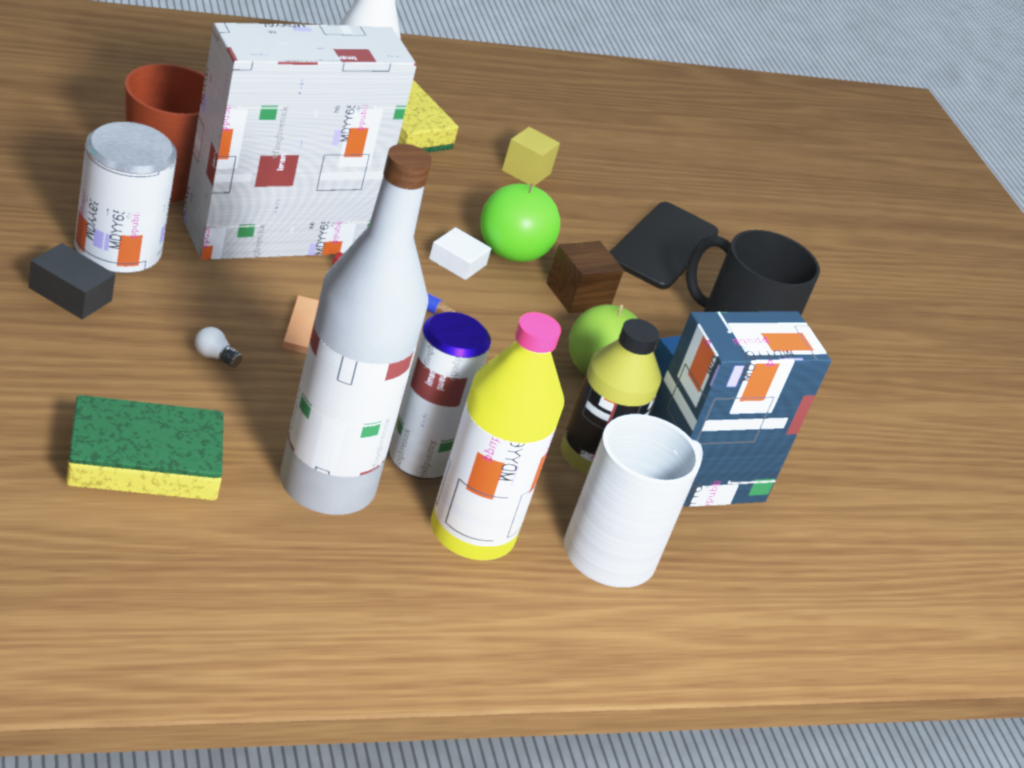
Query: Is the distance from the camera to the bottle at (500, 445) greater than the distance to the block at (460, 253)?
Result: No
Query: i need the depth for the cube at (584, 276)
Result: Its depth is about 5.2 ft.
Query: How far from the bottle at (500, 445) is point (938, 718)?
Result: About 1.4 ft, straight-line.
Query: From where this photo was taken, how far away is the phone at (661, 244)?
Result: Around 5.6 ft.
Query: How far from the camera would you say point (147, 41) is?
Result: About 5.9 ft from the camera.
Query: Looking at this photo, what's the depth of point (183, 479)?
Result: The camera is 4.2 ft from point (183, 479).
